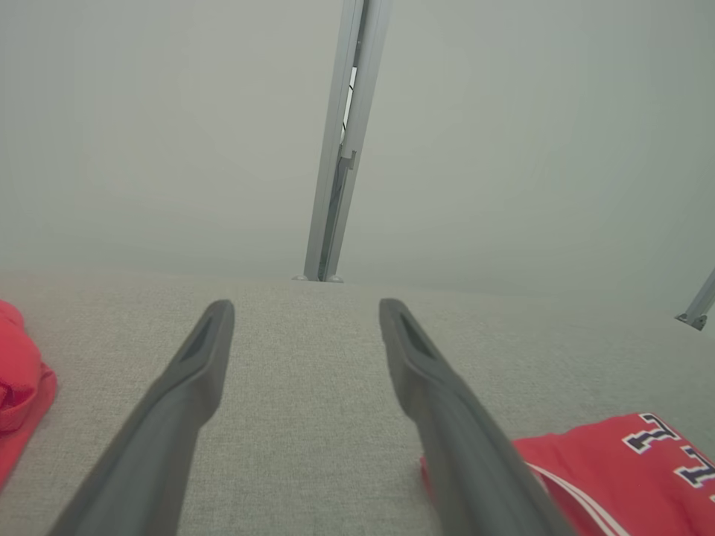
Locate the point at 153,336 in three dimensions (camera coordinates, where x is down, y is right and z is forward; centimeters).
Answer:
(6.1, -17.7, 30.3)

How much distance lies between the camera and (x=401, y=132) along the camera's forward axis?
0.698 meters

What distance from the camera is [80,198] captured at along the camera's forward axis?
0.602 m

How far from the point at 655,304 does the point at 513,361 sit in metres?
0.897

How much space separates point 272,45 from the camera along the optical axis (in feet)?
1.886

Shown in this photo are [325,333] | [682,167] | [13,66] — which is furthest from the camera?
[682,167]

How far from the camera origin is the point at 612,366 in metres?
0.415

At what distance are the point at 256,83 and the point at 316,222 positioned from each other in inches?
10.78

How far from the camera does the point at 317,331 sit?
14.05 inches

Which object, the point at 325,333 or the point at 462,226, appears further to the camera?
the point at 462,226

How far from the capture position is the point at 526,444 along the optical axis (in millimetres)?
252

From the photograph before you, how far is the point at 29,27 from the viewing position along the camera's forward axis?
1.548 feet

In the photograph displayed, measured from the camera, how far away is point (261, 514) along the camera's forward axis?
0.196 meters

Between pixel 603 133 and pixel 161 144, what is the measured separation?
33.36 inches

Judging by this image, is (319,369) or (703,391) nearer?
(319,369)

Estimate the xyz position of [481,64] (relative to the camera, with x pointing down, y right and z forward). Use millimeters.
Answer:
(-362, 219, 674)

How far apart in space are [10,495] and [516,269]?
2.988 feet

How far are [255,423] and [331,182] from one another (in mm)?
533

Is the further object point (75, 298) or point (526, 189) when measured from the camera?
point (526, 189)

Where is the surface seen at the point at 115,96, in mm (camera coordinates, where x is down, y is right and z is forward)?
(-280, -393, 546)

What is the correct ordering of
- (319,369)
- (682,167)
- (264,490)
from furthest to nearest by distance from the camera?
(682,167)
(319,369)
(264,490)

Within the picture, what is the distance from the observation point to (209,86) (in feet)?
1.890

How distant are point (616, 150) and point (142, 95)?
91.3 cm
